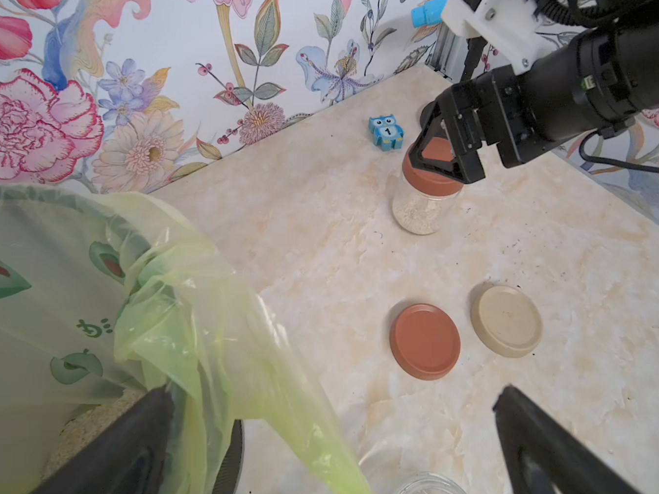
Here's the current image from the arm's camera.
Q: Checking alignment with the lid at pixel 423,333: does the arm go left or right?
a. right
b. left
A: a
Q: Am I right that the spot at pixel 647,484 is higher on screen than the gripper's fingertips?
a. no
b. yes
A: a
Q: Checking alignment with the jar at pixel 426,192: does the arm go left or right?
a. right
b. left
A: a
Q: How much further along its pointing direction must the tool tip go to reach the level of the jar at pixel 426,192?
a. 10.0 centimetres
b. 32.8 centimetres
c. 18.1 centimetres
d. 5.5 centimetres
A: b
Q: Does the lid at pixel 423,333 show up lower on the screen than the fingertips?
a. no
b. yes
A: a
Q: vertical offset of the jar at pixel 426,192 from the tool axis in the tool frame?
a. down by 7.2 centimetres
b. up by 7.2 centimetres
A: a
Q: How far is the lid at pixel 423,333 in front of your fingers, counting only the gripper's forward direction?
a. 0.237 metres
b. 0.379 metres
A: a
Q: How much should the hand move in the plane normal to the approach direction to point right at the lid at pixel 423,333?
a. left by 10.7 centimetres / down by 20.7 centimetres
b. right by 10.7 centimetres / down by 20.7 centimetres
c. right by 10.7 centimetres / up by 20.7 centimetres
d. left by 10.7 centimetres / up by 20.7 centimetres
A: b
